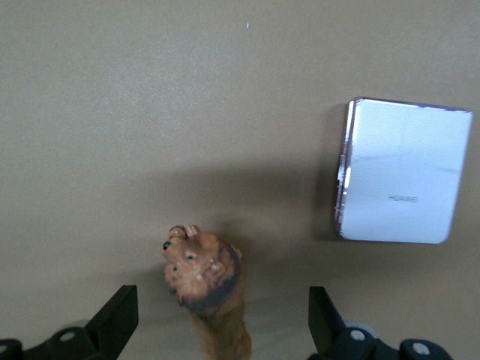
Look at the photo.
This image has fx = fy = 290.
**Point to the lion statue, then give the depth in millimeters. If it isn't there, say "missing".**
(207, 284), 122 mm

